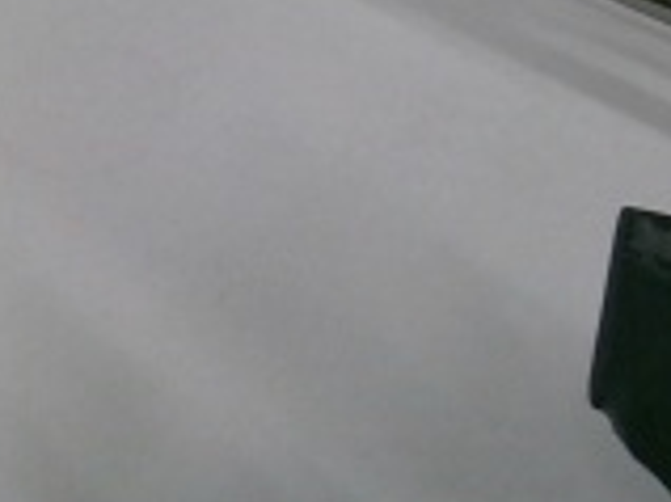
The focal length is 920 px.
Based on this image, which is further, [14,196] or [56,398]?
[14,196]

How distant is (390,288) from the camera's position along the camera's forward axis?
164 mm

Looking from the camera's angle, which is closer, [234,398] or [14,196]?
[234,398]

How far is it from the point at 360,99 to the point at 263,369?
0.066 metres

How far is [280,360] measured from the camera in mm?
154

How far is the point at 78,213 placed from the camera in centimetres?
17.1

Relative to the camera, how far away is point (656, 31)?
0.207m

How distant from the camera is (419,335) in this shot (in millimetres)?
158

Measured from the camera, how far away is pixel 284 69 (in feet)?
0.645

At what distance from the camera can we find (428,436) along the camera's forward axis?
0.147 meters

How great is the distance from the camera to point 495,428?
14.9cm

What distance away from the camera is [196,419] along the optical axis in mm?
146

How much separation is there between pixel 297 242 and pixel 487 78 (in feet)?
0.192

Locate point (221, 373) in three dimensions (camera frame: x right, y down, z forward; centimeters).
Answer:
(-1.9, 2.0, 15.2)

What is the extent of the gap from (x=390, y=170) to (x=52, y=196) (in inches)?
2.58

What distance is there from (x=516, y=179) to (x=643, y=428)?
3.46 inches

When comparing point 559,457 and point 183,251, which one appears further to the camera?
point 183,251

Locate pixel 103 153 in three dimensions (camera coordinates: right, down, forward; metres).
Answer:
(-0.047, -0.020, 0.180)

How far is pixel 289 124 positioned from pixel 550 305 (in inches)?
2.41

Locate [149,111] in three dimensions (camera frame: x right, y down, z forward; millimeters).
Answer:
(-39, -29, 188)
